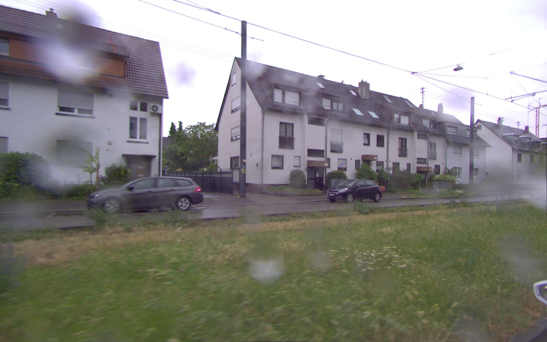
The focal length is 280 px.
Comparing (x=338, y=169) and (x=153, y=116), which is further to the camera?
(x=338, y=169)

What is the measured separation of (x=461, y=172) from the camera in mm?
38860

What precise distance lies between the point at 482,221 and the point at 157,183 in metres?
11.4

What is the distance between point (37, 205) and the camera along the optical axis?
12.0 meters

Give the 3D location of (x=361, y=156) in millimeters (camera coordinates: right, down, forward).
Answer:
(8809, -1688, 28822)

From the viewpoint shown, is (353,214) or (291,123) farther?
(291,123)

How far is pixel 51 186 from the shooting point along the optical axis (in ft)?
46.2

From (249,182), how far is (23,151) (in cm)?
1497

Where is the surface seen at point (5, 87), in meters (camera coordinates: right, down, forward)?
(-14.67, -4.44, 15.25)

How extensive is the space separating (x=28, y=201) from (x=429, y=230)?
16023 millimetres

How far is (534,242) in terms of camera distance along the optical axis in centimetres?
503

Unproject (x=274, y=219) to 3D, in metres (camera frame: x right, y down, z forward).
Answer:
(-0.03, 1.43, 8.92)

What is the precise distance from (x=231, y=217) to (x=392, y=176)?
24783mm

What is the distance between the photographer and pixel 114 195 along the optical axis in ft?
36.8

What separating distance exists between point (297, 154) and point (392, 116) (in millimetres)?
13872

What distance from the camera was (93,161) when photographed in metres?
17.3

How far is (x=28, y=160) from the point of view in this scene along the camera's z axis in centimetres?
1395

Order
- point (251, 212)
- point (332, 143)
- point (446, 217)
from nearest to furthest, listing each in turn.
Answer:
1. point (446, 217)
2. point (251, 212)
3. point (332, 143)

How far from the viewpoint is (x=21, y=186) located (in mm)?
13523

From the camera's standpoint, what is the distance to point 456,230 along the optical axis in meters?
5.89

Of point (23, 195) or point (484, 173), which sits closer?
point (23, 195)

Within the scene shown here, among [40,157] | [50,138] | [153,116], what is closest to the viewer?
[40,157]

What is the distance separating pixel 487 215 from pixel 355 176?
20322mm
